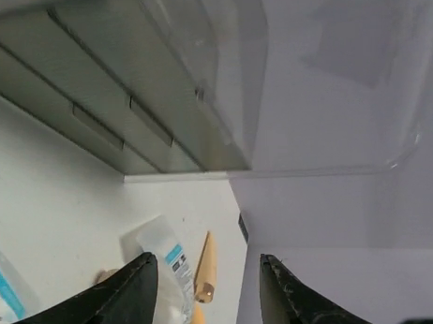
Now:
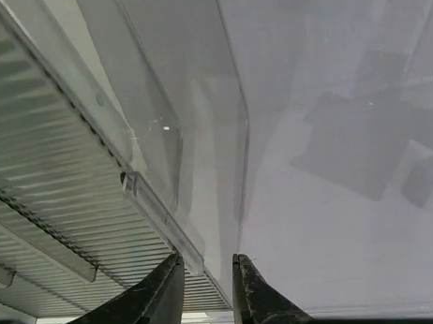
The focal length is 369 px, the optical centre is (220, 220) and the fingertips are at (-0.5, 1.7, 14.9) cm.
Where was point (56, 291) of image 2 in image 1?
[145, 154]
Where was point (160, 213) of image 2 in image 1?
[211, 108]
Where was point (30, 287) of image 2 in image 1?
[130, 152]
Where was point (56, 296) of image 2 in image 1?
[143, 158]
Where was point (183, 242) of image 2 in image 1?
[220, 125]
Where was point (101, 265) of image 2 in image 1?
[174, 137]
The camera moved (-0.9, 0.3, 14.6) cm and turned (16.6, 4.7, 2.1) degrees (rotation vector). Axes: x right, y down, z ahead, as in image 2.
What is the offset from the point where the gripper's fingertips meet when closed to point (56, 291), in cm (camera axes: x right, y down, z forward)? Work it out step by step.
Match in image 1: (145, 154)
Lens distortion: small
Without the rotation = (145, 154) rotated by (-16.6, -4.7, -2.1) degrees = (113, 265)
Disparity in x = 113 - 56 = 57 px
Pixels from centre = 113 - 220 = -107 px
Depth = (focal length * move right - pixels from centre * move ahead) / disparity = (369 * (-0.9) - (-107) * 14.6) / 57 = (-332.1 - (-1562.2)) / 57 = 1230.1 / 57 = 21.6 cm
Right of the camera = (x - centre x) * depth / focal length = (56 - 220) * 21.6 / 369 = -9.6 cm
Down from the camera = (y - centre y) * depth / focal length = (291 - 220) * 21.6 / 369 = 4.2 cm
Offset = (right, down, depth) - fingertips = (-9.6, 4.2, 21.6) - (-0.5, 1.7, 14.9) = (-9.1, 2.5, 6.7) cm
Is that point where the fingertips would close? no
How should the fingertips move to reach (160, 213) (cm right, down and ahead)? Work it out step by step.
Match in image 1: (211, 108)
Lens distortion: small, but there's too little parallax to triangulate reliably
Depth: about 13.0 cm
Right of the camera = (x - centre x) * depth / focal length = (160 - 220) * 13.0 / 369 = -2.1 cm
Down from the camera = (y - centre y) * depth / focal length = (213 - 220) * 13.0 / 369 = -0.2 cm
Offset = (right, down, depth) - fingertips = (-2.1, -0.2, 13.0) - (-0.5, 1.7, 14.9) = (-1.6, -1.9, -1.9) cm
Is that point where the fingertips would close? no
